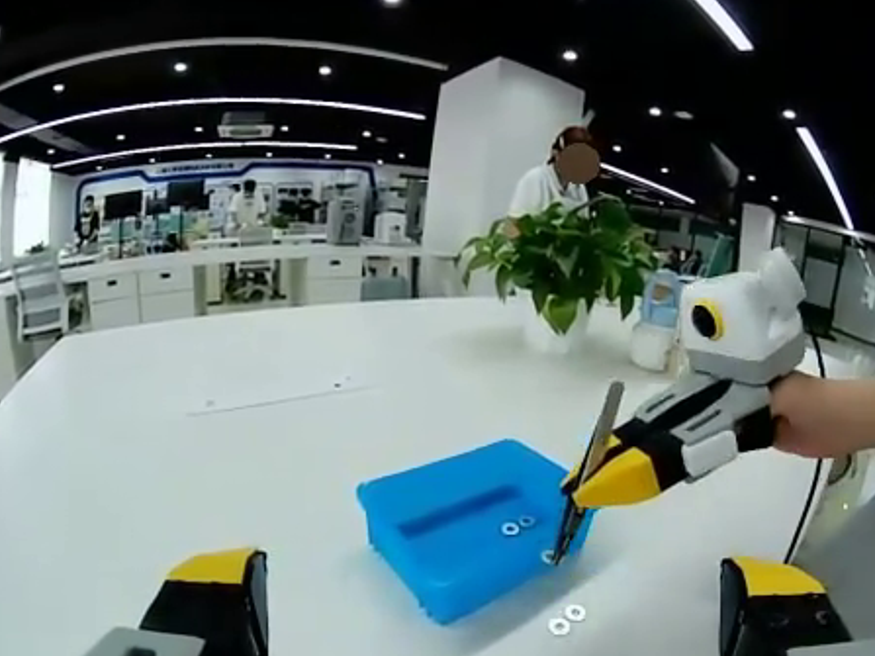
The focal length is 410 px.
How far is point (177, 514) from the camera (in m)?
0.274
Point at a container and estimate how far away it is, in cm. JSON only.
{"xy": [439, 515], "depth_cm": 34.3}
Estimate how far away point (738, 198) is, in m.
1.748
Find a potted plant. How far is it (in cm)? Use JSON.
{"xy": [574, 257], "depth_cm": 71.0}
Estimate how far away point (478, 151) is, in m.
2.830
